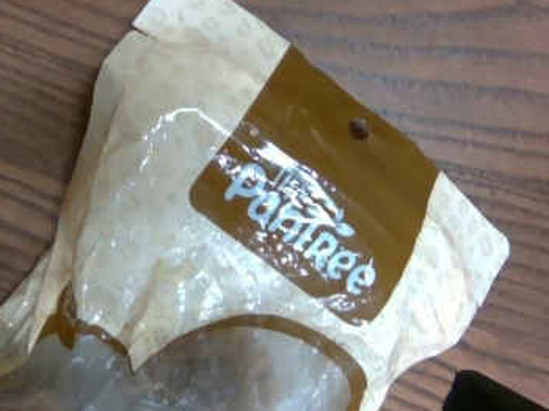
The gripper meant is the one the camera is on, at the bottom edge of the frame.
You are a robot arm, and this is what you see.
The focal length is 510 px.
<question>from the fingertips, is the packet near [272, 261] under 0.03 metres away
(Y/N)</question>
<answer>N</answer>
